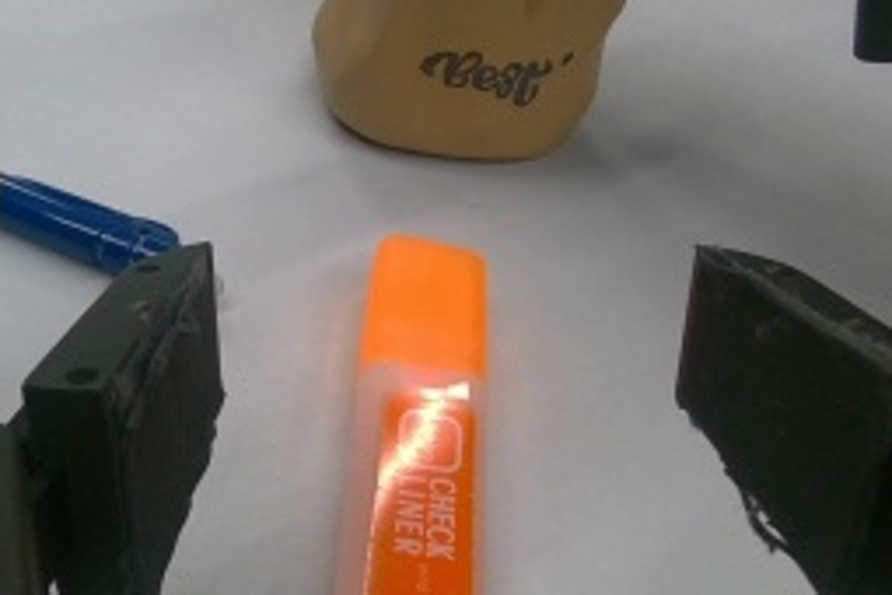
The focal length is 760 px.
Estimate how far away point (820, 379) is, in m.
0.08
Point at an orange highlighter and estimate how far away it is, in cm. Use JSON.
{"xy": [425, 460], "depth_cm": 14.0}
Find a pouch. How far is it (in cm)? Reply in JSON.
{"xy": [487, 26], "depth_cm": 18.8}
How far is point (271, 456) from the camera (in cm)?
15.3
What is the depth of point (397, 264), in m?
0.17
